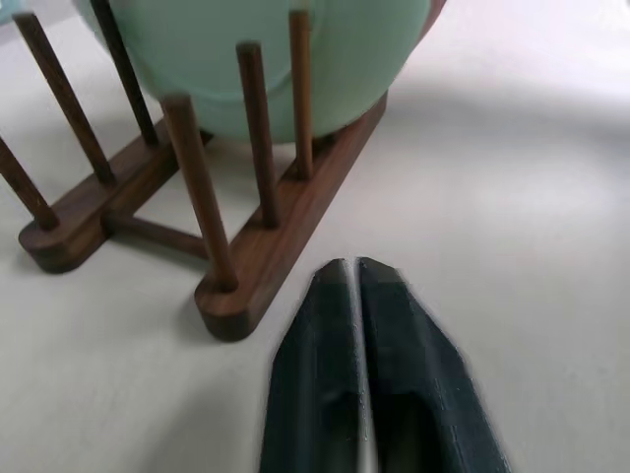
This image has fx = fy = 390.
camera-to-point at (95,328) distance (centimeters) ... 16.0
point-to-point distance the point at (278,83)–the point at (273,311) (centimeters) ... 10.3
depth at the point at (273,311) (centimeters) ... 16.4
